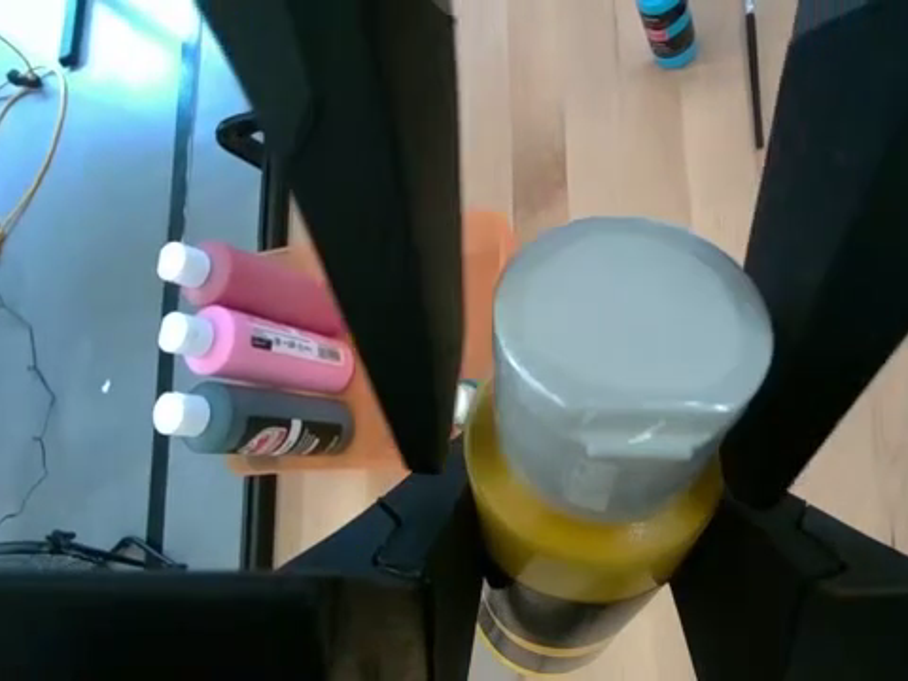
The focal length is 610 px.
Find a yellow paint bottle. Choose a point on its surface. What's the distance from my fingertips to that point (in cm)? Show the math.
Where the fingertips would meet: pixel (569, 453), depth ~ 11.0 cm
Yellow paint bottle: pixel (630, 314), depth ~ 6.0 cm
Forward = object depth - fingertip depth = 6.0 - 11.0 = -5.0 cm
Right of the fingertips ~ 0.1 cm
Down from the fingertips ~ -2.2 cm
Straight-line distance = sqrt(forward**2 + right**2 + down**2) = sqrt((-5.0)**2 + 0.1**2 + (-2.2)**2) = 5.5 cm
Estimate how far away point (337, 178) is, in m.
0.056
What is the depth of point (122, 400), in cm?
189.7
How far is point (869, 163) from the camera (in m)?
0.051
